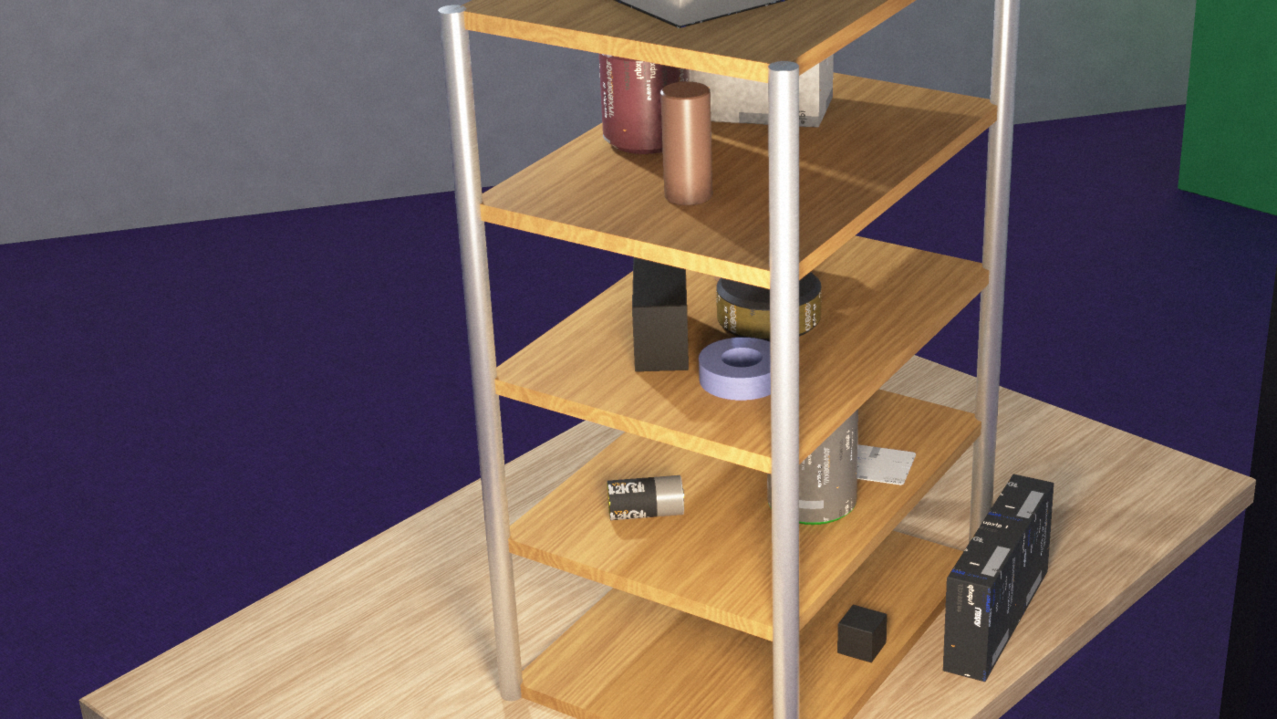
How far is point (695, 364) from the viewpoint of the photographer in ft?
5.03

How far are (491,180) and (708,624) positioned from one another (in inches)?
131.81

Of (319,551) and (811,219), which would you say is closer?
(811,219)

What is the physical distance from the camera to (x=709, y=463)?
66.43 inches

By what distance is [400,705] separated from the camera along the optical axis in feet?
5.47

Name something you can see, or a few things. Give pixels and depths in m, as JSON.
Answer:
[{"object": "block", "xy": [862, 633], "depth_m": 1.664}]

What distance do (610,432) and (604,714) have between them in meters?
0.49

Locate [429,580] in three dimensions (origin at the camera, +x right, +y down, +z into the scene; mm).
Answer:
(-197, 208, 1833)

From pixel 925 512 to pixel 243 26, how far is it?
3165 mm

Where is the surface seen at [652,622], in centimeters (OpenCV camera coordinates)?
(1.3, 23.5, 173.8)

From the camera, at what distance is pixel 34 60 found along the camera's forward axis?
4598mm

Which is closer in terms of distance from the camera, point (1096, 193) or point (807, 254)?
point (807, 254)

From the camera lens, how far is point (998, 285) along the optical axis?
1.67 meters

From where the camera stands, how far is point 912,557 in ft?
5.94

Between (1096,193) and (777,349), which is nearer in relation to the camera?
(777,349)

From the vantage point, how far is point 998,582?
5.379 feet

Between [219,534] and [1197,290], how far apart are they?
2183 mm

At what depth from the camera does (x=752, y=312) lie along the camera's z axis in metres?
1.55
